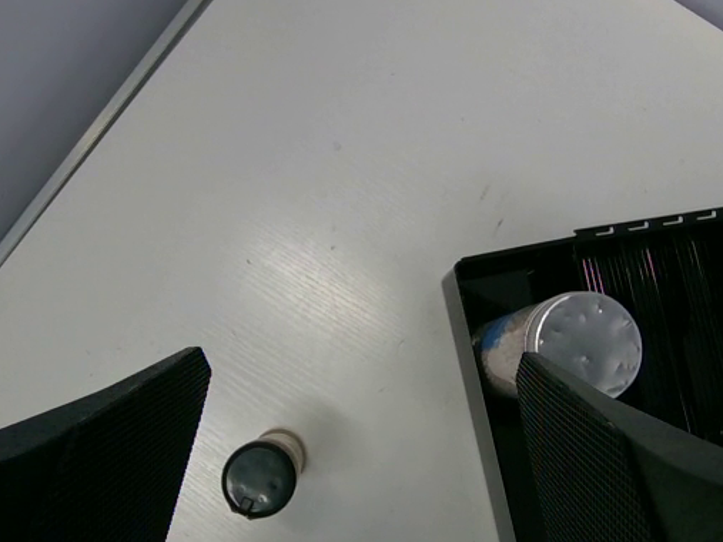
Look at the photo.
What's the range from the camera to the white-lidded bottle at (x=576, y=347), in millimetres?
272

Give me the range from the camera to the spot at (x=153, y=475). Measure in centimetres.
11.7

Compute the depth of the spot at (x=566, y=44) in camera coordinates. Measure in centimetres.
47.4

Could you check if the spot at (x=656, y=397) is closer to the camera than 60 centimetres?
yes

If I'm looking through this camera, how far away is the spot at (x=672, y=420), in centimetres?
40.7

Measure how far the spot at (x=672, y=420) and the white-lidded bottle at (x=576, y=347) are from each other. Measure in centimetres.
20.1

